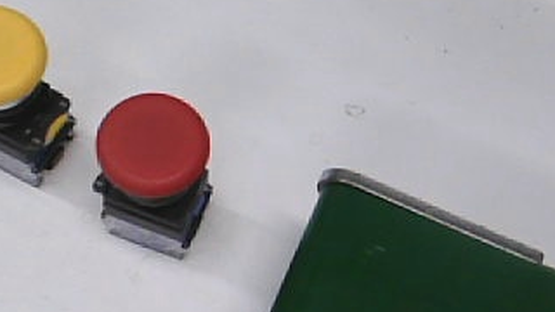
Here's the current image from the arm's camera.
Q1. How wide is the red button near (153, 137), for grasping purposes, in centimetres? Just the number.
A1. 3.7

